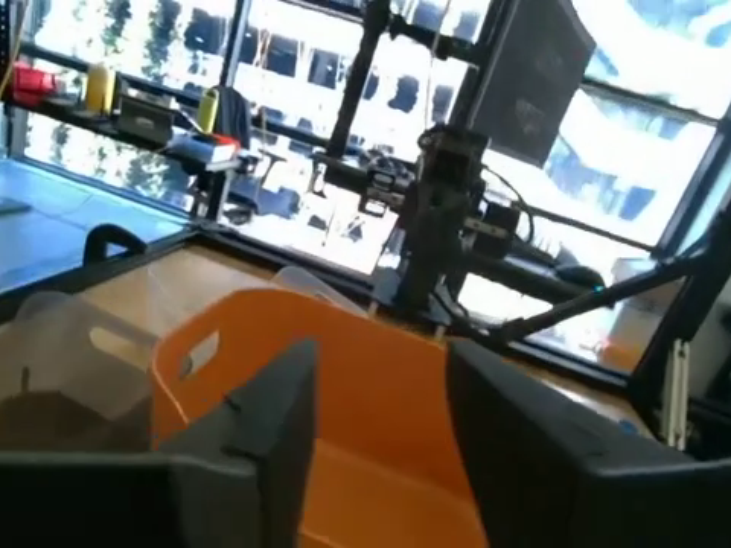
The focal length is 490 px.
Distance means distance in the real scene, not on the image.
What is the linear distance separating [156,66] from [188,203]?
0.993 meters

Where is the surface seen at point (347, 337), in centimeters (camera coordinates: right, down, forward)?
(-1.5, 5.2, 40.4)

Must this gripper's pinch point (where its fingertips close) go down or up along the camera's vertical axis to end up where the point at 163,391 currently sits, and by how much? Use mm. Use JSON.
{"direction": "down", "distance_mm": 41}

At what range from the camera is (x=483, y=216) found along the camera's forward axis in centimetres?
60.9

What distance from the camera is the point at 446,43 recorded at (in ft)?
3.774

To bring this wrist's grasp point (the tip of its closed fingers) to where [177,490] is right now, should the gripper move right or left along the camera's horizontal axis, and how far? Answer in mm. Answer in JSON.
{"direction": "left", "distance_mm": 17}

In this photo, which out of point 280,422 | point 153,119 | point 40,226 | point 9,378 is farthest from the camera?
point 40,226

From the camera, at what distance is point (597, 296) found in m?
0.761

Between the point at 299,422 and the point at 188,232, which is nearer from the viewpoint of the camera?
the point at 299,422

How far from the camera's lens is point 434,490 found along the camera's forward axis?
1.258ft

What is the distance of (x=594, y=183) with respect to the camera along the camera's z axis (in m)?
3.452

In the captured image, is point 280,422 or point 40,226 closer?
point 280,422

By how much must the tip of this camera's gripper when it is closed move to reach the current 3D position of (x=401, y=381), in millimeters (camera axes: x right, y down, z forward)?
(25, 65, 281)

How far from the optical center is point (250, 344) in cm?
37.5

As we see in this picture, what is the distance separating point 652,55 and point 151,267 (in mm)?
3532

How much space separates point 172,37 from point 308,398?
3.912m

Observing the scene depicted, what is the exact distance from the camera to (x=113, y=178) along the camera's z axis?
3526 mm

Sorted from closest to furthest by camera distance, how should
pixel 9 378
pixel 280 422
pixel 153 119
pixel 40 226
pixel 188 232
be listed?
pixel 280 422, pixel 9 378, pixel 188 232, pixel 153 119, pixel 40 226

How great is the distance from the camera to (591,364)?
82.9 cm

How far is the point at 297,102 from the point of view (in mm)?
3409

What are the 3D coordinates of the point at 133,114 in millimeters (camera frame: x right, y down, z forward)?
(-990, -677, 2028)

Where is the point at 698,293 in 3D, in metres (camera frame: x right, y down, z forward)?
(0.471, 0.027, 0.727)

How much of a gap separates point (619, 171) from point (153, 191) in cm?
326.0

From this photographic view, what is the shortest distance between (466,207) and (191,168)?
1736 millimetres

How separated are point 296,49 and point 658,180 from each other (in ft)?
8.477

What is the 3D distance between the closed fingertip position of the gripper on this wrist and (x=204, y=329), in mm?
246

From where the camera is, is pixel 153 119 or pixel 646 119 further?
pixel 646 119
